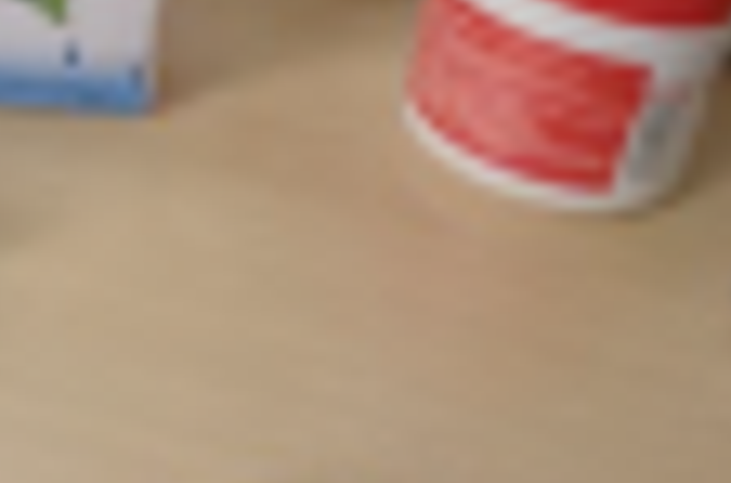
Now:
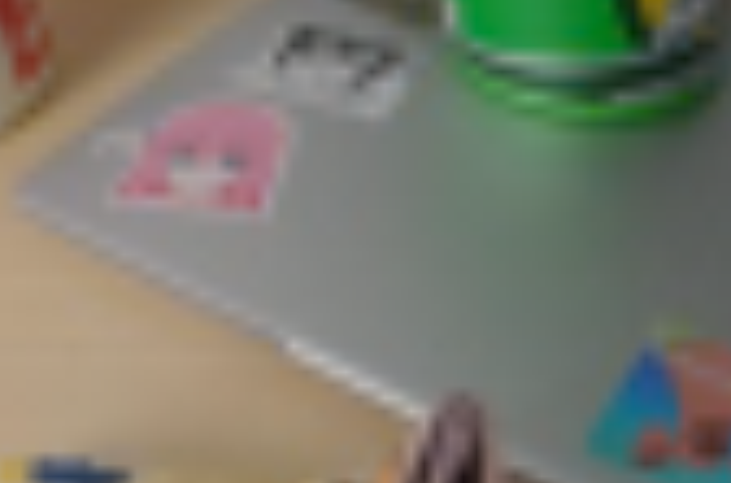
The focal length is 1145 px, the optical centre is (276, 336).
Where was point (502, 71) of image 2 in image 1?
out of view
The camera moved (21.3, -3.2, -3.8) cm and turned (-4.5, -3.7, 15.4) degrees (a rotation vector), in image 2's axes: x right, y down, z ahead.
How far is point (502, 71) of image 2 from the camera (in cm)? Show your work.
Match in image 1: out of view, so can't triangulate
Estimated depth ~ 31.3 cm
